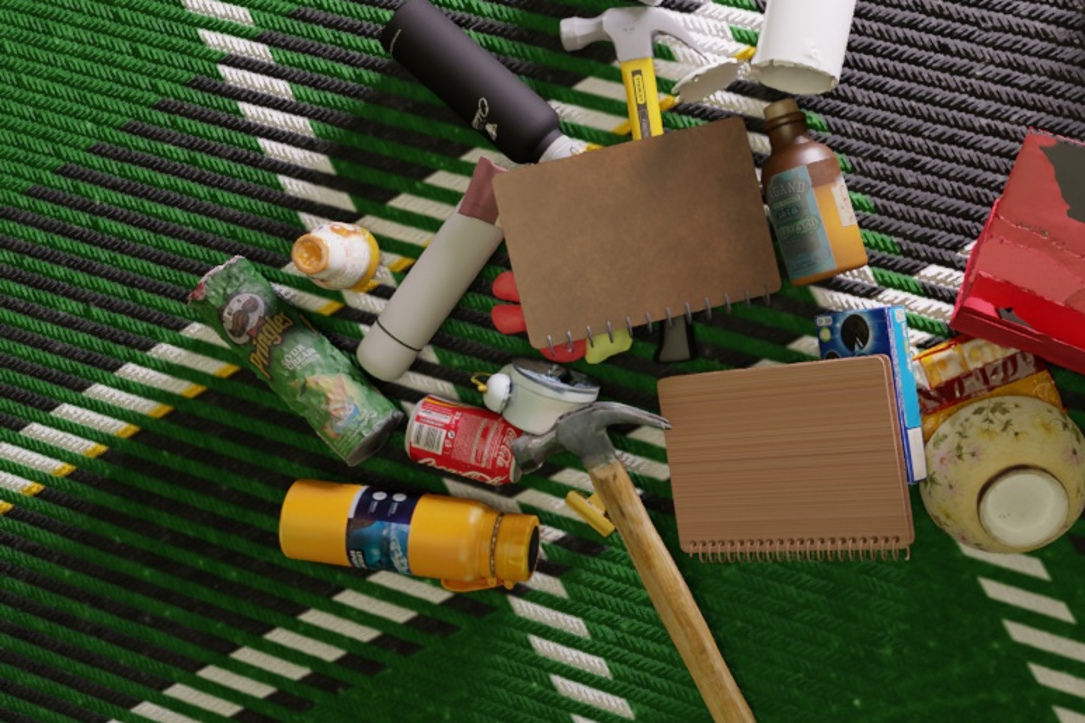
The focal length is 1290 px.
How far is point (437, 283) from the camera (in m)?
1.16
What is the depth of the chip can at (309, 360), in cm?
120.9
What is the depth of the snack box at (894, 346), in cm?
109.7
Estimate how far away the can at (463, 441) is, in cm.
118.0
